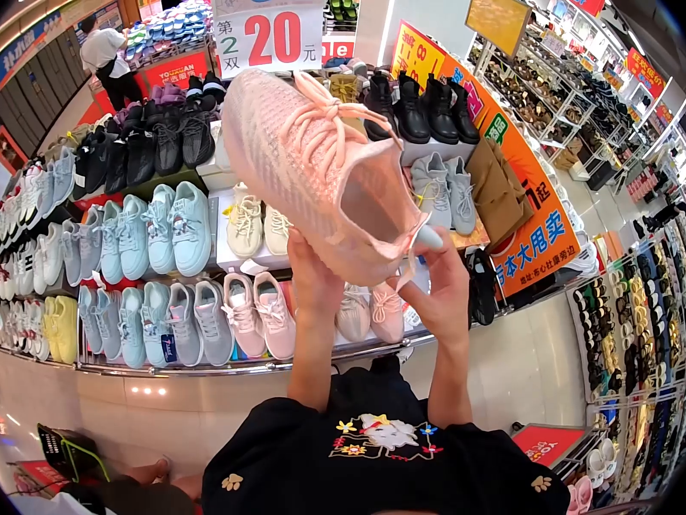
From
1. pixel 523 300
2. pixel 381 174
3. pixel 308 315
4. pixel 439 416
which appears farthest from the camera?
pixel 523 300

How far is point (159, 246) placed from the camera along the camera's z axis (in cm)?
57.1

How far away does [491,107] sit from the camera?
0.665 m

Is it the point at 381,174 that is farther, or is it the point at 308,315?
the point at 308,315

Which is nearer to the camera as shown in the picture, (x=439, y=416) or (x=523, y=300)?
(x=439, y=416)

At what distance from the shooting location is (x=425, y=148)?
0.758 meters

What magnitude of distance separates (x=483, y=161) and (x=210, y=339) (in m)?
0.966

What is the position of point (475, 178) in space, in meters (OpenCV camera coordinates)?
(0.446, -0.262, 0.775)

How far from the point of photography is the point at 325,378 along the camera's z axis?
384 mm

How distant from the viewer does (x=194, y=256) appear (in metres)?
0.585

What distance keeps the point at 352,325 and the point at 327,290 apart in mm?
406

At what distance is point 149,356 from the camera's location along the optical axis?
0.568 m

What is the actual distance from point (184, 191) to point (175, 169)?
2.94 inches

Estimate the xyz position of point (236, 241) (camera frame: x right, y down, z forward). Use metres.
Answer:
(-0.265, -0.039, 0.620)

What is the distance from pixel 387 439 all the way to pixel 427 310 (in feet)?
0.720

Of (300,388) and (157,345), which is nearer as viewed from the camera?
(300,388)

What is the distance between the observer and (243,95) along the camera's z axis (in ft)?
0.592

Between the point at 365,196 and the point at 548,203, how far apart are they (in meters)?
0.618

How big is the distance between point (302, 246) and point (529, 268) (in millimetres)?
736

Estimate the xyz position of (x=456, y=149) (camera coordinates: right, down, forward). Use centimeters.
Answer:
(37.8, -35.5, 76.9)

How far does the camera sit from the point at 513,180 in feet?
2.172

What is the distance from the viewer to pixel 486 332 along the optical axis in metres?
1.618

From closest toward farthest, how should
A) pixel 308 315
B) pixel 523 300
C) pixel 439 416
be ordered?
pixel 308 315 < pixel 439 416 < pixel 523 300
